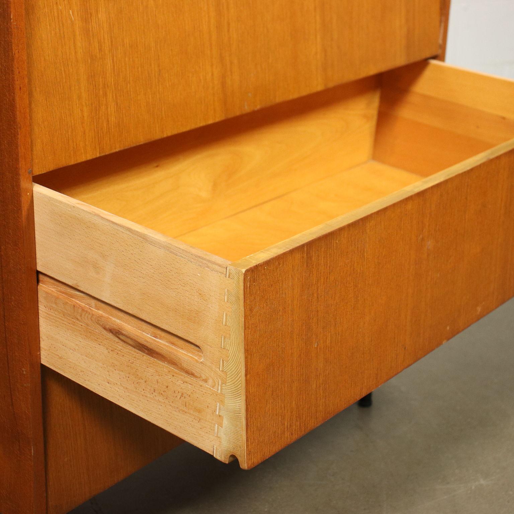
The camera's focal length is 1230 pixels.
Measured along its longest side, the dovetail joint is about 0.19m.
